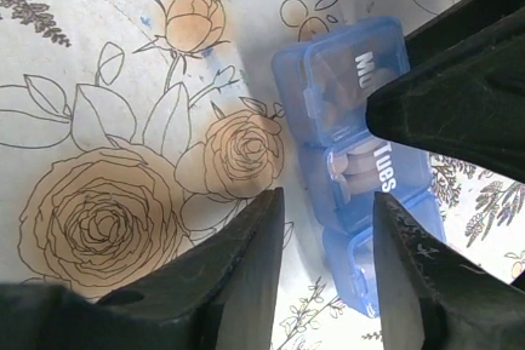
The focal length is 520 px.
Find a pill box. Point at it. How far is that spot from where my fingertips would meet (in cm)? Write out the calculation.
Where the fingertips would meet: at (325, 203), depth ≈ 14.9 cm
Pill box: at (332, 68), depth ≈ 13.8 cm
Ahead = object depth − fingertip depth = 13.8 − 14.9 = -1.1 cm
Right of the fingertips ≈ 0.2 cm
Down from the fingertips ≈ -3.7 cm
Straight-line distance = √(ahead² + right² + down²) = √((-1.1)² + 0.2² + (-3.7)²) = 3.9 cm
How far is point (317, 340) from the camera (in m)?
0.174
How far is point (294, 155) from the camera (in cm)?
16.2
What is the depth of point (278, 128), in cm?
15.8
